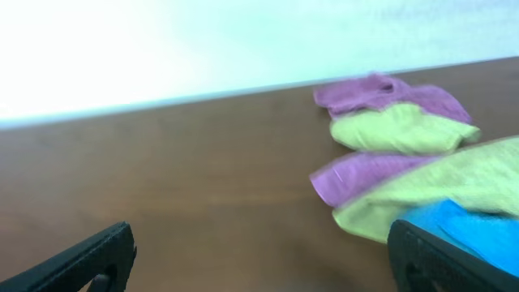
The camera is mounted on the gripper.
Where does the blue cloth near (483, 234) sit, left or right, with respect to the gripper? right
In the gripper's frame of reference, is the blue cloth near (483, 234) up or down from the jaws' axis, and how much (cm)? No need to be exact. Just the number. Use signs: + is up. -8
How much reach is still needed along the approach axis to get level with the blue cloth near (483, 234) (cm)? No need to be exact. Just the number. 8
